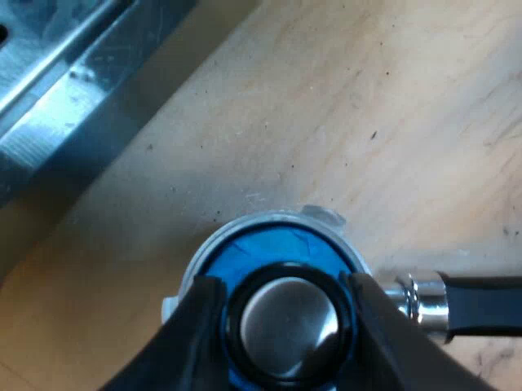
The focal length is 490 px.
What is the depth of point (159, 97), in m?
0.168
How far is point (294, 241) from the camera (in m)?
0.138
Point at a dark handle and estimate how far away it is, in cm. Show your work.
Pixel: (483, 303)
Edges: (481, 277), (481, 335)
Size in pixels = 335 - 277 = 58 px
Real size ~ 1.8 cm
Depth = focal length * real size / size in pixels = 490 * 1.8 / 58 = 15.2 cm
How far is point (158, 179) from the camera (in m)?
0.166
